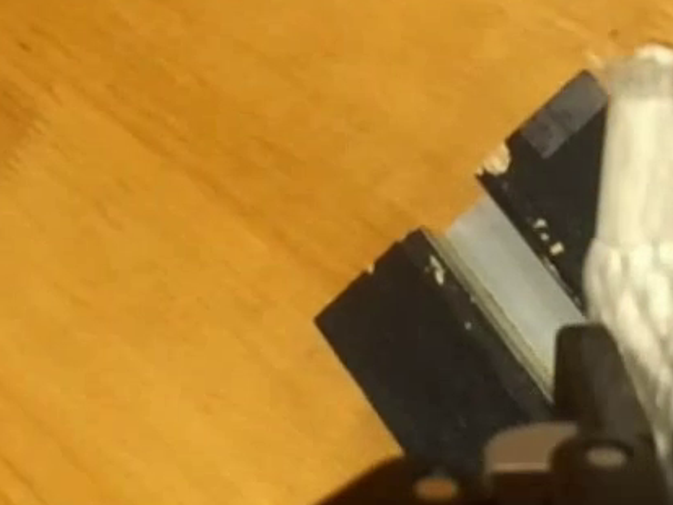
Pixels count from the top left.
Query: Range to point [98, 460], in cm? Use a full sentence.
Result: Point [98, 460] sits 30.5 centimetres from the camera.
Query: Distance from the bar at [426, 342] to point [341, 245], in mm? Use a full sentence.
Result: A straight line from point [341, 245] to the bar at [426, 342] would be 80 millimetres long.
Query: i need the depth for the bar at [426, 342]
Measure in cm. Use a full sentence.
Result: The bar at [426, 342] is at a depth of 20.7 centimetres.
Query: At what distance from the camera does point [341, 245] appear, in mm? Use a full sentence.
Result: Point [341, 245] has a depth from the camera of 284 millimetres.
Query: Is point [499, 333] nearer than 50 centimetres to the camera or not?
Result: Yes
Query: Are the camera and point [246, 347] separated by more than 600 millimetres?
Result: No
